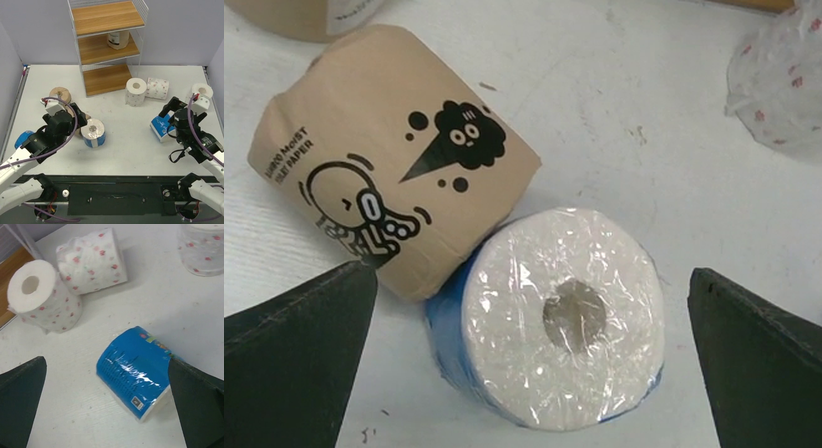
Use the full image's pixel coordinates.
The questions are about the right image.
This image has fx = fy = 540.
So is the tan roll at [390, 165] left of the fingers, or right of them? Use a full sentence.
From the hand's current position, the tan roll at [390, 165] is to the left.
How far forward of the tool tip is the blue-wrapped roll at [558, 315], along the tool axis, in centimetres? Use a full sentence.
In the gripper's forward direction, the gap from the tips to the blue-wrapped roll at [558, 315] measures 4.7 cm.
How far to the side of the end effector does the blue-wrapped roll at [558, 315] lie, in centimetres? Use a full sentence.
The TCP must translate sideways to align with the blue-wrapped roll at [558, 315], by 1.0 cm to the right.
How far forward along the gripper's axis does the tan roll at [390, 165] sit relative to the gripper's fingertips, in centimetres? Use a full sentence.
Depth-wise, along the approach, the tan roll at [390, 165] lies in front of the fingers by 9.3 cm.
